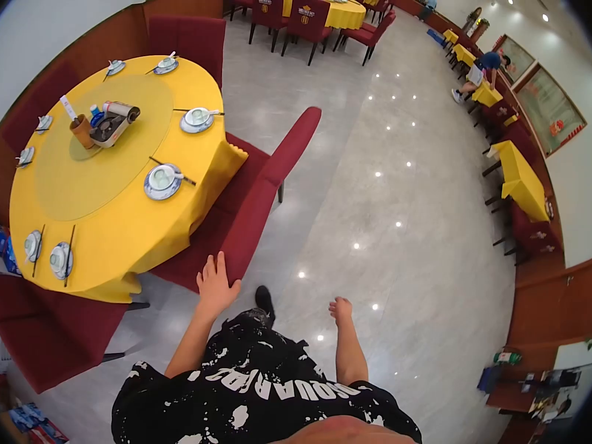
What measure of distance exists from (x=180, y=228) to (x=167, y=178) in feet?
0.657

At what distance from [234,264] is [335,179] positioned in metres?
1.461

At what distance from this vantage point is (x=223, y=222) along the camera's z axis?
1094 millimetres

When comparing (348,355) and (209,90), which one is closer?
(348,355)

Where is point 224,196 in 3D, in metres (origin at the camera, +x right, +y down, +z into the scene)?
(-0.364, -0.129, 1.127)

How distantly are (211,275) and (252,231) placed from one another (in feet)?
0.538

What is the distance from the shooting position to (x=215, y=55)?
121.6 cm

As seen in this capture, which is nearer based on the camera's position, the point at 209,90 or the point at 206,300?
the point at 206,300

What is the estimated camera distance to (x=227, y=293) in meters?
0.504

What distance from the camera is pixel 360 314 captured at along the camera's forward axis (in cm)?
159.4

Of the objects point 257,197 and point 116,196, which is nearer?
point 257,197

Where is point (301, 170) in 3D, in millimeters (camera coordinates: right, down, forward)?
(49, -419, 1825)

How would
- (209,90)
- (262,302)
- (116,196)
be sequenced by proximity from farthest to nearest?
(262,302) → (209,90) → (116,196)

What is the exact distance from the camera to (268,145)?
6.496 ft

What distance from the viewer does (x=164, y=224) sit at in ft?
2.375

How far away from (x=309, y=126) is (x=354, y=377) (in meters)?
0.793

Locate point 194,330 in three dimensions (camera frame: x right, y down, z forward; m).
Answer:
(-0.212, 0.232, 0.410)

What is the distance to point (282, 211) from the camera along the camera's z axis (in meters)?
1.651

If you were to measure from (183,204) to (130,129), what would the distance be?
509 mm

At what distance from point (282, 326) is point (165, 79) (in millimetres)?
1703

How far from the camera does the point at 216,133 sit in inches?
35.43

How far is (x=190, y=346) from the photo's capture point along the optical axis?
0.385 metres

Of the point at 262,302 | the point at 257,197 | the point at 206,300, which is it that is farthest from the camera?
the point at 262,302
